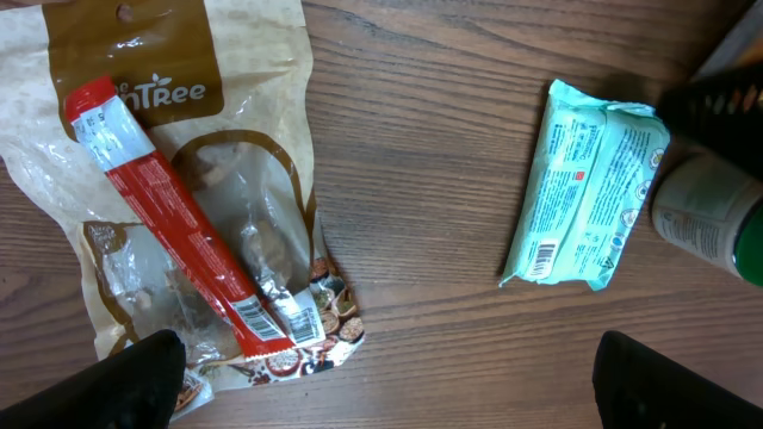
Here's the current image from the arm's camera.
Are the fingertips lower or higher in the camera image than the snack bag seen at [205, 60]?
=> Lower.
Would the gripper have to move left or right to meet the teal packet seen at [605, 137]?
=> Right.
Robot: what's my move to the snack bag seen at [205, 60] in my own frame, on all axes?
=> Left 8.1 cm, up 5.8 cm, forward 12.1 cm.
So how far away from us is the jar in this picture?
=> Around 22.8 cm.
